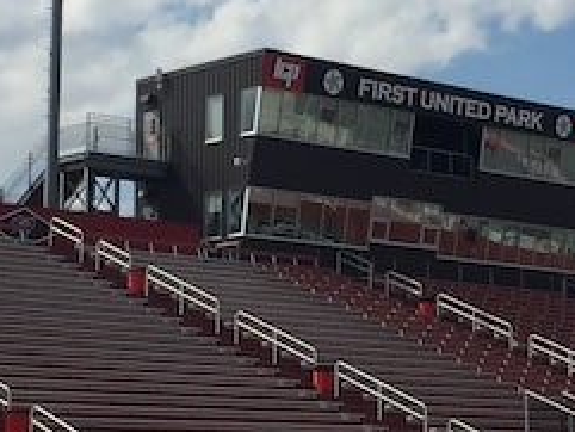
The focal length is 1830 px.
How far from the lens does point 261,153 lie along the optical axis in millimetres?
48184

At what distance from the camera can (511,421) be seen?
121 ft

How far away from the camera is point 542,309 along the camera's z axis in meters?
49.8

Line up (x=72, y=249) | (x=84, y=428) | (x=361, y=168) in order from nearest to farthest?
(x=84, y=428) → (x=72, y=249) → (x=361, y=168)

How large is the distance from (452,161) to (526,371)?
12.2 m

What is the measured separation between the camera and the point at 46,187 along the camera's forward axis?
1743 inches

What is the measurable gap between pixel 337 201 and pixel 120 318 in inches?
550

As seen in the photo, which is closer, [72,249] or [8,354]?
[8,354]

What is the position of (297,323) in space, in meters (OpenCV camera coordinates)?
(0.21, 2.34, 40.19)

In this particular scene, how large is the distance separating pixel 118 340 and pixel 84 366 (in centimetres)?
237

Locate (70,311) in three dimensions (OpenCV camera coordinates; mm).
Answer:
(-4250, 1862, 36346)

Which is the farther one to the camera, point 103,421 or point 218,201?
point 218,201

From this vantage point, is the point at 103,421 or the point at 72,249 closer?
the point at 103,421

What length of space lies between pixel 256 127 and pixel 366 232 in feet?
15.1

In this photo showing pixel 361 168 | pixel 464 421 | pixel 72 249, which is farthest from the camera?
pixel 361 168

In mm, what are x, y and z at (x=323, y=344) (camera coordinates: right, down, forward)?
(759, 2711, 38869)

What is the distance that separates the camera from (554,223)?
54986 millimetres

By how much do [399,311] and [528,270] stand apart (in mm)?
10306

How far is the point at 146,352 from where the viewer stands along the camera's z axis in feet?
114

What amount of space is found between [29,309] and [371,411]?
22.5 feet

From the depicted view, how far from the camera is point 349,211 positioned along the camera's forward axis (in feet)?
164

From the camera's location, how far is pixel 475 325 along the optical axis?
1783 inches

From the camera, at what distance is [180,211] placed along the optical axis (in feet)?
164
